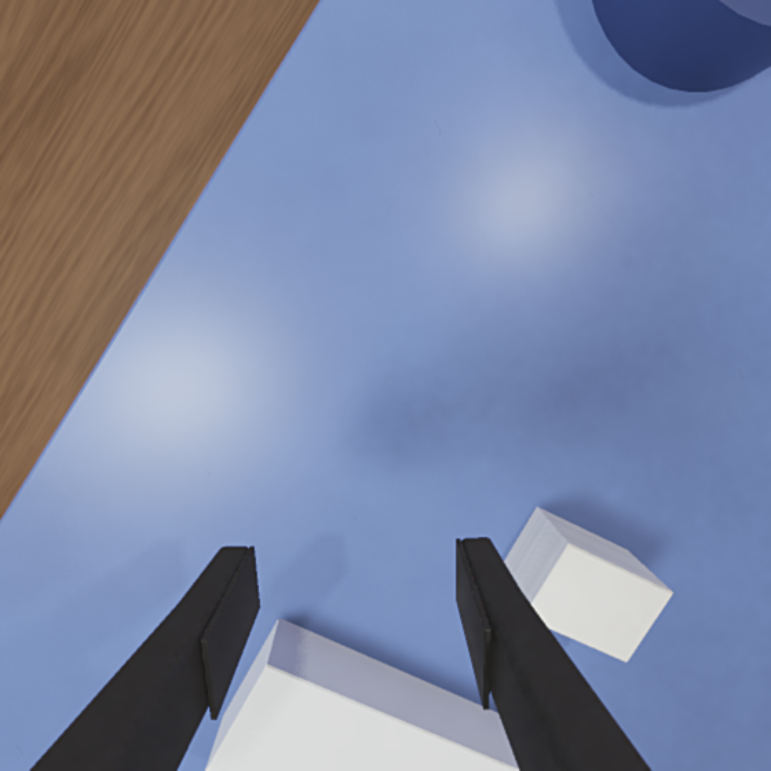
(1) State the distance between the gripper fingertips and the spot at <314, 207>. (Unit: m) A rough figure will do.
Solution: ~0.16 m
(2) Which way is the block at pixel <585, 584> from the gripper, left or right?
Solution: right
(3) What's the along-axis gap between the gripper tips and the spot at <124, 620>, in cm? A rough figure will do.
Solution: ~9 cm
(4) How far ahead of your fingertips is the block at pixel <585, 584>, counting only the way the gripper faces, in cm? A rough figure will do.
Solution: ~6 cm
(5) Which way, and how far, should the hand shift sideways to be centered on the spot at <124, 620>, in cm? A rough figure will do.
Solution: 13 cm left
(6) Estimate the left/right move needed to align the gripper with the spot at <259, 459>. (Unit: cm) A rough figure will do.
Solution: 5 cm left
